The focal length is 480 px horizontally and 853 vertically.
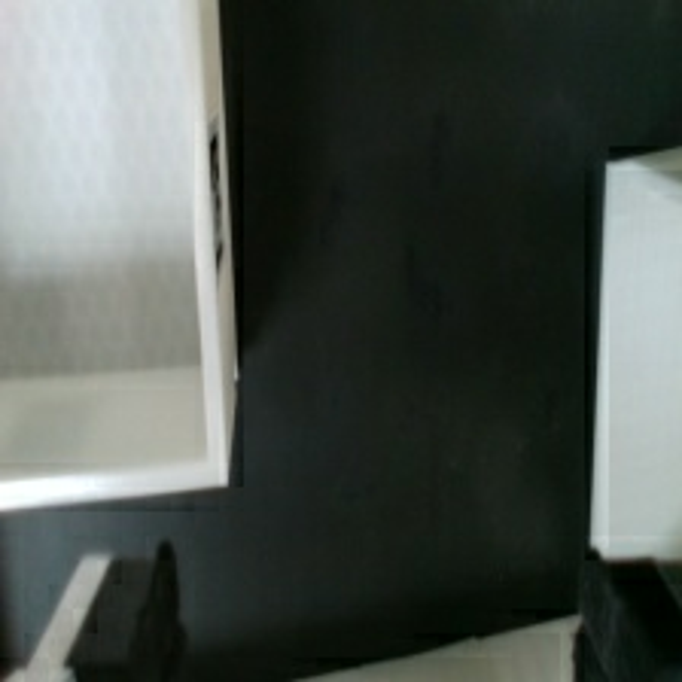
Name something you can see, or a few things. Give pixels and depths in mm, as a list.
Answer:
- tray (108, 275): 164 mm

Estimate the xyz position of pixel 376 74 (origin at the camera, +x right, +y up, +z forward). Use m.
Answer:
(0.010, 0.050, 0.164)

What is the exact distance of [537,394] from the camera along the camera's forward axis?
196 millimetres

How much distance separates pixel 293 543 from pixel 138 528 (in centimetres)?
5.9

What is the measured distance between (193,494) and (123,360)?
3.8 centimetres

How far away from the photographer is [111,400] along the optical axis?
0.520ft

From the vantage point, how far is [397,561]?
0.666 ft

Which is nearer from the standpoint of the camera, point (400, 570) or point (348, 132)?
point (348, 132)

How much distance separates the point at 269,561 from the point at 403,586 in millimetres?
57

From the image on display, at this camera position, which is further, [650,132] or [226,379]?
[650,132]

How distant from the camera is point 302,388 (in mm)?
182

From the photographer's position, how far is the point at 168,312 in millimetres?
169

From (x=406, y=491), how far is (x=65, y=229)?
13.5cm

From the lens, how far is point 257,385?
17.9cm

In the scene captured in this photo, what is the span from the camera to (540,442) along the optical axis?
0.20m

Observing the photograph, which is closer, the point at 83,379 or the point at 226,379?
the point at 226,379

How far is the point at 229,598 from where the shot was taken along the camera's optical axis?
7.69 inches

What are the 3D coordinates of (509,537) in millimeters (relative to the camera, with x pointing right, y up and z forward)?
(71, -49, 208)
